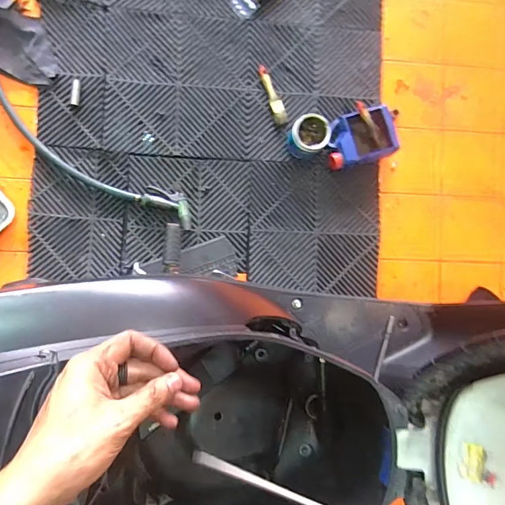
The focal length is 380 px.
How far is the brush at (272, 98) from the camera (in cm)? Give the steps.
Opposite edges: (263, 64), (283, 125)
Actual size across the view ≈ 18.7 cm
Apparent size = √((283 - 263)² + (125 - 64)²) = 64 px
Distance from the camera = focal length · actual size / apparent size = 380 · 18.7 / 64 = 111.0 cm
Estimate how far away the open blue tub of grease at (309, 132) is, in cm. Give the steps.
Opposite edges: (309, 113), (309, 157)
Actual size across the view ≈ 12.7 cm
Apparent size = 157 - 113 = 44 px
Distance from the camera = focal length · actual size / apparent size = 380 · 12.7 / 44 = 109.7 cm
